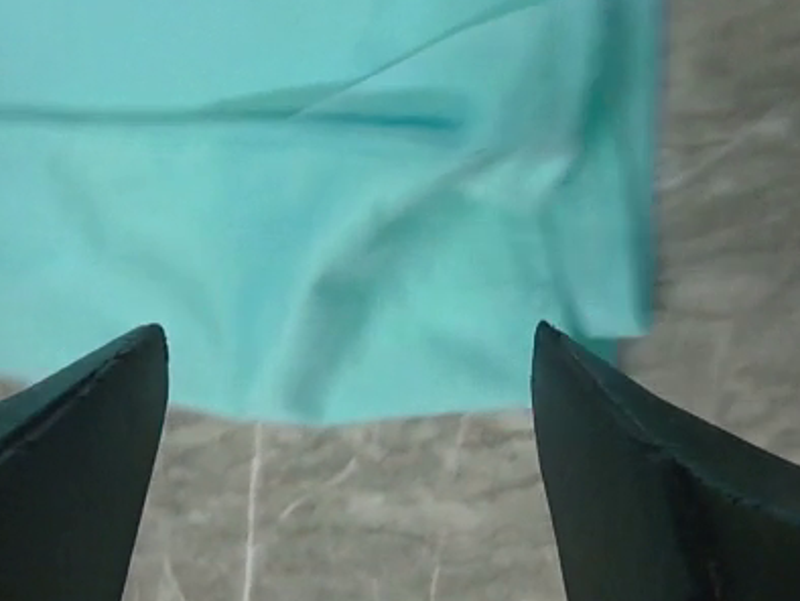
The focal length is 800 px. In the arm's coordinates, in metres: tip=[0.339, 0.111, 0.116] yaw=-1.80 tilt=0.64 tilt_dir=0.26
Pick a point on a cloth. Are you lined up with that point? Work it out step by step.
Cloth: pixel (264, 61)
Spot straight below the gripper: (475, 205)
Gap right in the picture ≈ -0.069 m
Gap up in the picture ≈ 0.041 m
Picture right, in the arm's axes = (cos(yaw), sin(yaw)) = (cos(-1.80), sin(-1.80)) = (-0.227, -0.974)
Picture up, in the arm's axes = (-sin(yaw), cos(yaw)) = (0.974, -0.227)
Move = gap right × picture right + gap up × picture up = -0.069 × (-0.227, -0.974) + 0.041 × (0.974, -0.227) = (0.056, 0.058) m
Target = tip + move = (0.339, 0.111) + (0.056, 0.058) = (0.395, 0.169) m
Distance to move = √(0.056² + 0.058²) = 0.081 m
Lined up (within 0.02 m)? 0.081 ≥ 0.02, so no
